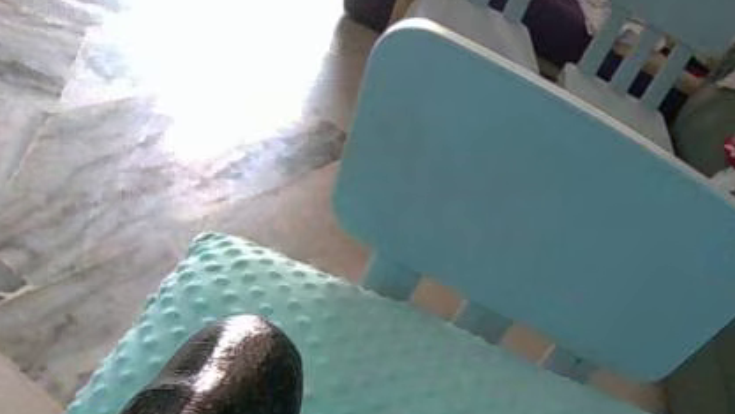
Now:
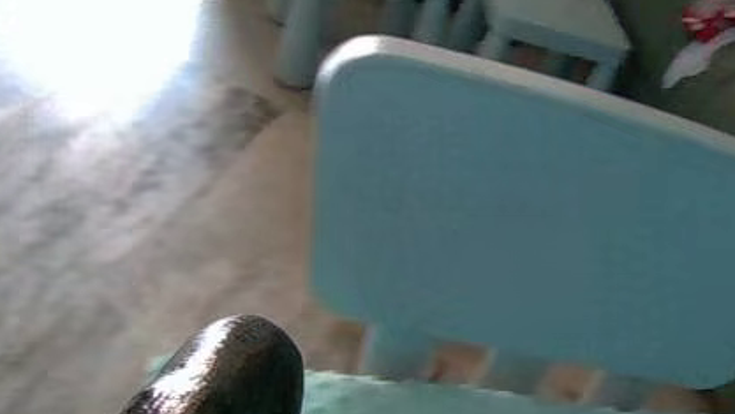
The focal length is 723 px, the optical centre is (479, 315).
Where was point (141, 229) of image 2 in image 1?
[215, 205]
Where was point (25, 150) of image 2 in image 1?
[143, 122]
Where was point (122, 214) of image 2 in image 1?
[203, 189]
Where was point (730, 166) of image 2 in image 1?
[666, 171]
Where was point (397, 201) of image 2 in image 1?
[410, 142]
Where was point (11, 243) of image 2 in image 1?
[107, 186]
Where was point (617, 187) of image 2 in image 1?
[577, 168]
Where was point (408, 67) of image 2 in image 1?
[438, 38]
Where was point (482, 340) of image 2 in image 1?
[453, 282]
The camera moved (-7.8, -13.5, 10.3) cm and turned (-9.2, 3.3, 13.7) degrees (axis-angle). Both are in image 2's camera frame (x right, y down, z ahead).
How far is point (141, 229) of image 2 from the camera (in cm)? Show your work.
In image 1: (215, 205)
Lens distortion: small
Corrected for the turn = (215, 205) rotated by (9.2, -3.3, -13.7) degrees = (124, 155)
Disparity in y = 155 - 229 = -74 px
Pixels from centre = 155 - 315 = -160 px
Depth = (focal length · move down - pixels from centre · move ahead) / disparity = (723 · (-13.5) - (-160) · 10.3) / (-74) = (-9760.5 - (-1648)) / (-74) = -8112.5 / (-74) = 109.6 cm
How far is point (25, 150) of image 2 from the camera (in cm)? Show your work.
In image 1: (143, 122)
Lens distortion: small
Corrected for the turn = (143, 122) rotated by (9.2, -3.3, -13.7) degrees = (19, 84)
Disparity in y = 84 - 150 = -66 px
Pixels from centre = 84 - 315 = -231 px
Depth = (focal length · move down - pixels from centre · move ahead) / disparity = (723 · (-13.5) - (-231) · 10.3) / (-66) = (-9760.5 - (-2379.3)) / (-66) = -7381.2 / (-66) = 111.8 cm
